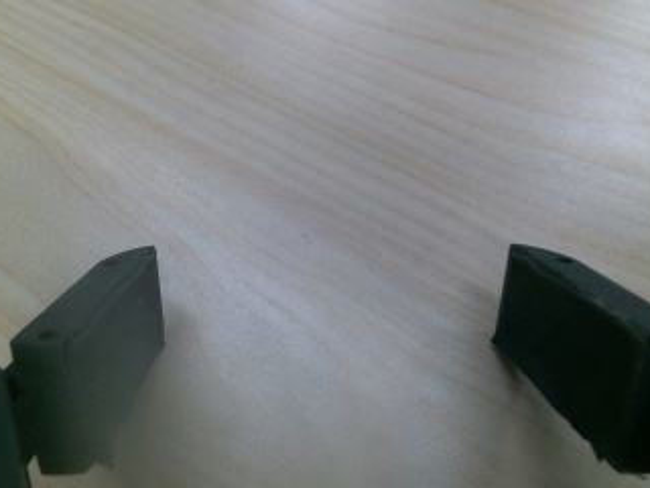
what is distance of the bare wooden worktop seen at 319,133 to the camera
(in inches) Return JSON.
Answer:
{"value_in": 5.2}
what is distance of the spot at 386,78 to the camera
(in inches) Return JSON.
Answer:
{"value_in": 5.7}
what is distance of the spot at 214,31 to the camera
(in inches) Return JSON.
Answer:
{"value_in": 6.0}
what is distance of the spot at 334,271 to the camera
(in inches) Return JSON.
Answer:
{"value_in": 4.4}
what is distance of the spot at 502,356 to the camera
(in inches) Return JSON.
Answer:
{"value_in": 4.1}
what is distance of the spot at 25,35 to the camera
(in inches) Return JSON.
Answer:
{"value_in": 5.8}
